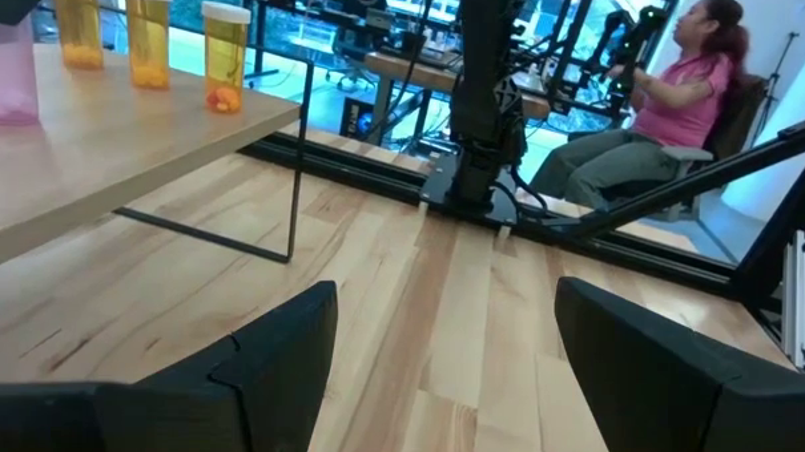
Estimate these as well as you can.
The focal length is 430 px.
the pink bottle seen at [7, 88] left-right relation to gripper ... left
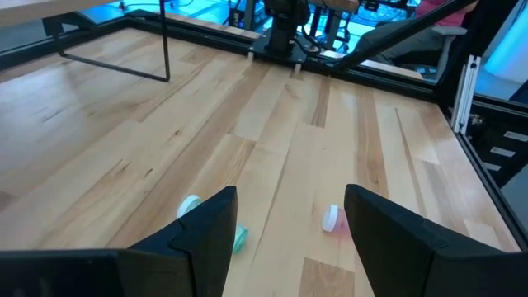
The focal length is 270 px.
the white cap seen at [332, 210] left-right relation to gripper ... right
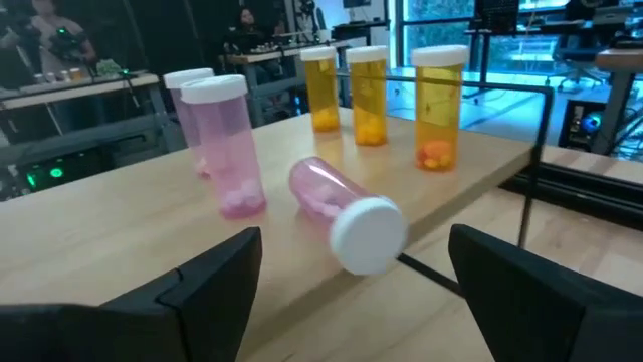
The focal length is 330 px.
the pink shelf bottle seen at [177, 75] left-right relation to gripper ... left
